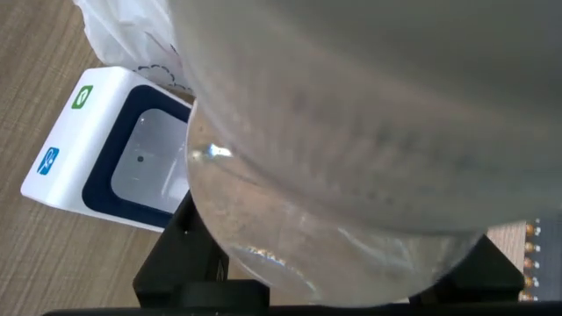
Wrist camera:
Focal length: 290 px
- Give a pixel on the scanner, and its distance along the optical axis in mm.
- (114, 167), 211 millimetres
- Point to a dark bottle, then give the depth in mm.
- no dark bottle in this image
